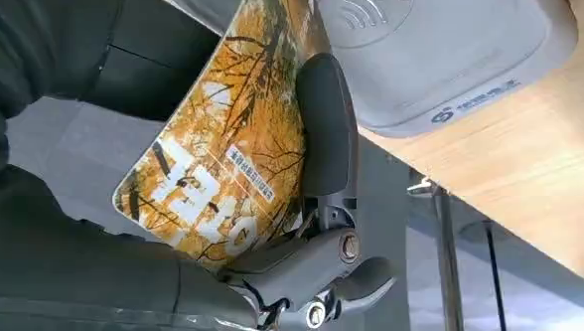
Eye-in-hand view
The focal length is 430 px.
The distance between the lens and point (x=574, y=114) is 201 millimetres.
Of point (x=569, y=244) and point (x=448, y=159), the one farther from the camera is point (x=569, y=244).
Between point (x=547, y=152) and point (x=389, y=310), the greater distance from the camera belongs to point (x=389, y=310).
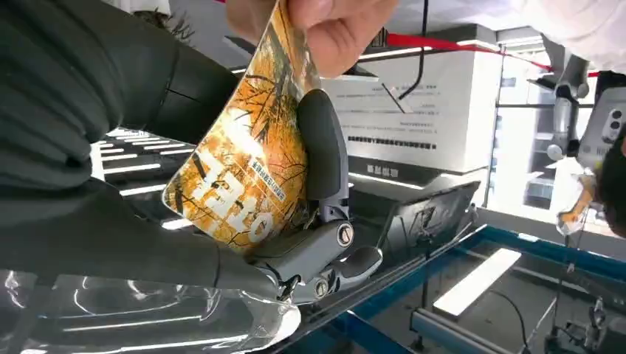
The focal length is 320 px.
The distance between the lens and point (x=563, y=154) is 1577 millimetres.
